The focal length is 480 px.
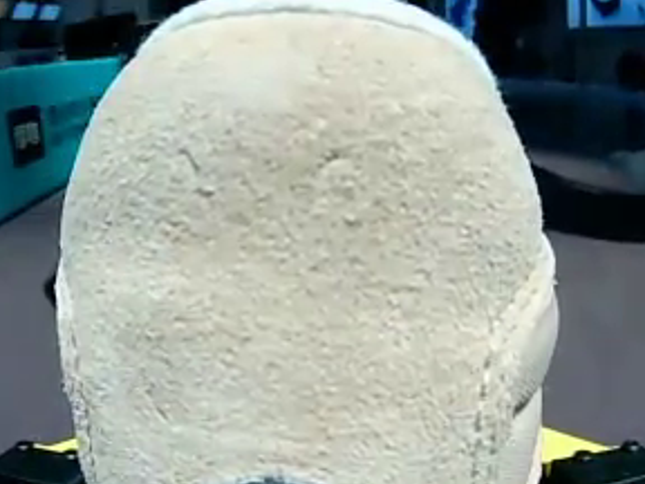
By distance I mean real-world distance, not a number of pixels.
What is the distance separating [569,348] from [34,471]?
0.654 ft

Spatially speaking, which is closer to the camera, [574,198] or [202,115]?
[202,115]

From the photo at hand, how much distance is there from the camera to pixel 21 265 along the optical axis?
0.283m

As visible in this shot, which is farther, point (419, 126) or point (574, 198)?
point (574, 198)

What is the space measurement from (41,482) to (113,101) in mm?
62

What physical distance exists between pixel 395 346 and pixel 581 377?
0.511 ft

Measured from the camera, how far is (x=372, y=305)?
0.051m

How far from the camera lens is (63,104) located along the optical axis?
1.515 ft

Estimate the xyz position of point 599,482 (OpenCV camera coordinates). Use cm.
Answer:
(4.5, 4.0, 6.1)

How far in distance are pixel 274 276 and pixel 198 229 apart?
1.0 centimetres

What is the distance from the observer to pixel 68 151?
0.481 meters

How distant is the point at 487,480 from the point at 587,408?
0.419ft

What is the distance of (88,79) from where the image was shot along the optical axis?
0.513 m

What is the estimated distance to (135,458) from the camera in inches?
2.09

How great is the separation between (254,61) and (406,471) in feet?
0.164

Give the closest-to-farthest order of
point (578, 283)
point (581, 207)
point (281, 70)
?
point (281, 70) → point (578, 283) → point (581, 207)

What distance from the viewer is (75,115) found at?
488mm

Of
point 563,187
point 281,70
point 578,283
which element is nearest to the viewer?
point 281,70

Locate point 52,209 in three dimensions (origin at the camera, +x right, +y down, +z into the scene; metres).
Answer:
(-0.258, -0.031, 0.400)

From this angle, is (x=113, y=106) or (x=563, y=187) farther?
(x=563, y=187)

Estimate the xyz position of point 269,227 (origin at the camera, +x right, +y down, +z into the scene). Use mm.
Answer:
(-6, -2, 51)

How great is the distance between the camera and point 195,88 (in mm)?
50

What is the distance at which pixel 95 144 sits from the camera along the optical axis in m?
0.055
